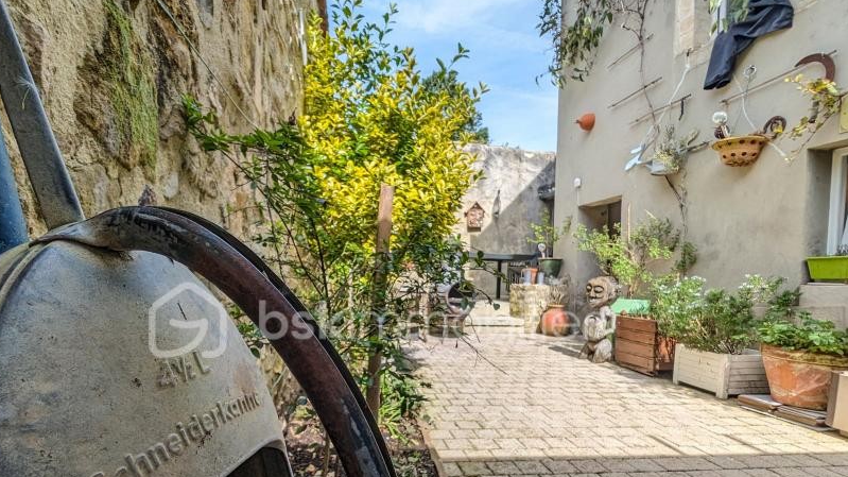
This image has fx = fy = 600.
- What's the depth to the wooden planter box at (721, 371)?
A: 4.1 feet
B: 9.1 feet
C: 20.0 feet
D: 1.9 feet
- B: 9.1 feet
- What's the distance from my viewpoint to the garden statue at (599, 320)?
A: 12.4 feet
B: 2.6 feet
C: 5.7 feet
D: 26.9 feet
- A: 12.4 feet
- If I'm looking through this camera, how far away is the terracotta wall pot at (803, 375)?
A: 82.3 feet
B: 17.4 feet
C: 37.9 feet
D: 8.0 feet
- D: 8.0 feet
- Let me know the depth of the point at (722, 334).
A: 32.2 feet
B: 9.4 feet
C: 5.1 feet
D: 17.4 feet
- B: 9.4 feet
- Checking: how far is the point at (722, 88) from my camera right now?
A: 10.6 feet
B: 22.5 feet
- A: 10.6 feet
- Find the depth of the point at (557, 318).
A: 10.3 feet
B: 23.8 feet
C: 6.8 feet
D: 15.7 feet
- D: 15.7 feet
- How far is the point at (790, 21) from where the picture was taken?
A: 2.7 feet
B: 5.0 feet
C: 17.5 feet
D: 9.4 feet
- D: 9.4 feet
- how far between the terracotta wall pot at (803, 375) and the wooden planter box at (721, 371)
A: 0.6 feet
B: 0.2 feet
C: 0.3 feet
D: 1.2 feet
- D: 1.2 feet
